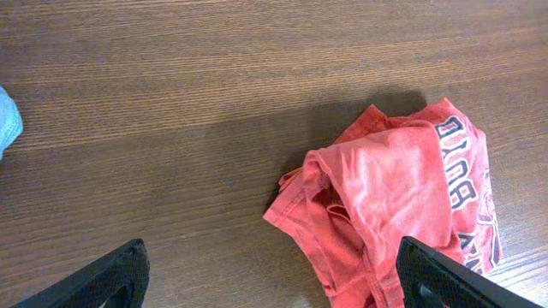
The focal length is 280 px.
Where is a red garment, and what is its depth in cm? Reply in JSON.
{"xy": [395, 184], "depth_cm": 22.4}
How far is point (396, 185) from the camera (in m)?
0.224
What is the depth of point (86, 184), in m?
0.236
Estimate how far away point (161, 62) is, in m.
0.257
